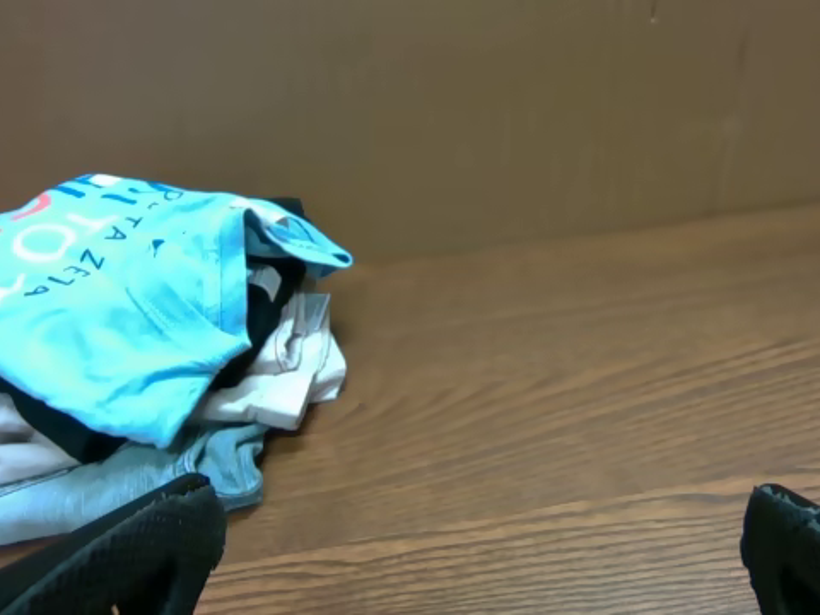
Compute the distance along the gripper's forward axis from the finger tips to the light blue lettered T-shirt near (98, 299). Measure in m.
0.217
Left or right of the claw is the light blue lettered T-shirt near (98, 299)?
left
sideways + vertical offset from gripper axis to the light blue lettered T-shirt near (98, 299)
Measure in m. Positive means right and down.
(-0.223, 0.063)
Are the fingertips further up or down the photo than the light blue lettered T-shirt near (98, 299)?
down
